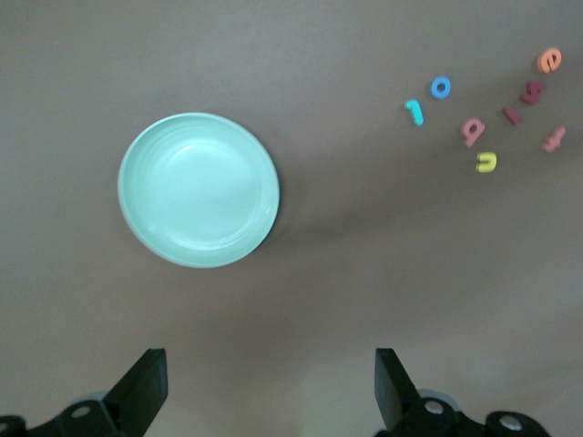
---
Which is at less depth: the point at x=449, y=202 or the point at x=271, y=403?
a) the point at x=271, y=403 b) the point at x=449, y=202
b)

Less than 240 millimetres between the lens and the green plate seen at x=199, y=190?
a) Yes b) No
b)

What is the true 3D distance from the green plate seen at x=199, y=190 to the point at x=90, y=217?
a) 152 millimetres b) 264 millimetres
a)

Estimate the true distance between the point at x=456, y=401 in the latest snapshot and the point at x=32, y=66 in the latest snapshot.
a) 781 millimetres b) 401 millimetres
a)

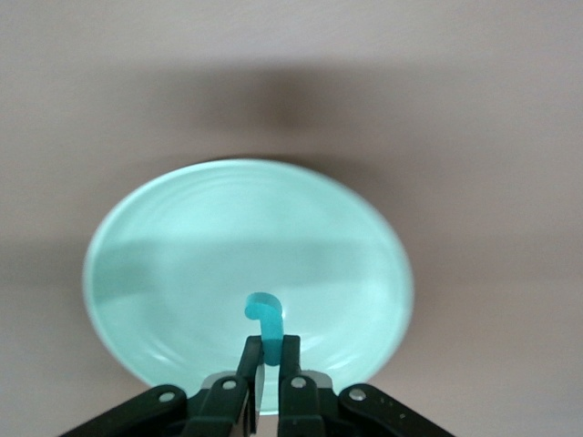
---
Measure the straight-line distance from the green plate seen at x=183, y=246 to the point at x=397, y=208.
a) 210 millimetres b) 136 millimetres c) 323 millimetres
b)

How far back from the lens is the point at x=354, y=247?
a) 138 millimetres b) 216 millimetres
b)

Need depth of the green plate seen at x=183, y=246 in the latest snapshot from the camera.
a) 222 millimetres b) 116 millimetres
a)

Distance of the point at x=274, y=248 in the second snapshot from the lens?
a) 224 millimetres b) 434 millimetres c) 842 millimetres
a)

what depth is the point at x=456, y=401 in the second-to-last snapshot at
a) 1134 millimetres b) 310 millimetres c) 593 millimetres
c)

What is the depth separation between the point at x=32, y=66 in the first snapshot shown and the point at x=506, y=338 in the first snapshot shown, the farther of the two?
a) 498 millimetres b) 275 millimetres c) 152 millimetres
c)

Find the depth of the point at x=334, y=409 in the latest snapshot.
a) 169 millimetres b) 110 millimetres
b)

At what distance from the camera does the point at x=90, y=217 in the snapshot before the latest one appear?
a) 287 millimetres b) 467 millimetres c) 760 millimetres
b)

